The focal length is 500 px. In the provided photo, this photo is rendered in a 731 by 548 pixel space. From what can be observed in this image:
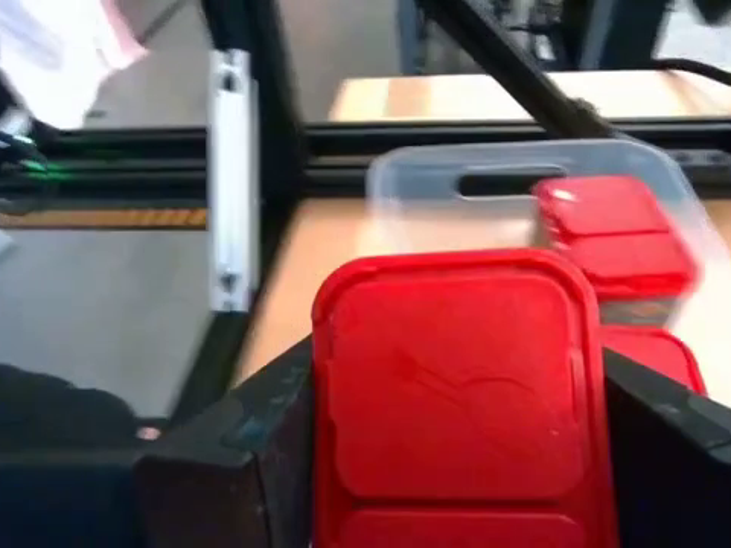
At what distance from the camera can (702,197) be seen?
32.4cm

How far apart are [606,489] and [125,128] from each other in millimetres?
449

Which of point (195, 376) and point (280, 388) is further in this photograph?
point (195, 376)

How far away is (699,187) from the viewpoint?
1.047 feet

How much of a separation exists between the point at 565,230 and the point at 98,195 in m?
0.35

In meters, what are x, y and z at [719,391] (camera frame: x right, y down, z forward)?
(0.170, 0.057, 0.229)

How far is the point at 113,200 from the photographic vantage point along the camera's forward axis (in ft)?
1.27

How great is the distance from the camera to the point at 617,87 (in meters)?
0.44

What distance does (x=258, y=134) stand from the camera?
12.56 inches

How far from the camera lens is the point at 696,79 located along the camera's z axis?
0.44 metres

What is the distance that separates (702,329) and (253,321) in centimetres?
24.7

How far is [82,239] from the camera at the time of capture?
0.36 m

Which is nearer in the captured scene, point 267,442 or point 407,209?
point 267,442

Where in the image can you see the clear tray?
(526, 174)

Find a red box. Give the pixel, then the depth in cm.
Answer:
[457, 404], 7.6 cm

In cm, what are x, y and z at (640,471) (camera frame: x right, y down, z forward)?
(3.9, 2.8, 6.8)

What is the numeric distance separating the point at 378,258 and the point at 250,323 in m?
0.22

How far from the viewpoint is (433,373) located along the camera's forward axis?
78 millimetres

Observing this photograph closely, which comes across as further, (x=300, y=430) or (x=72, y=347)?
(x=72, y=347)
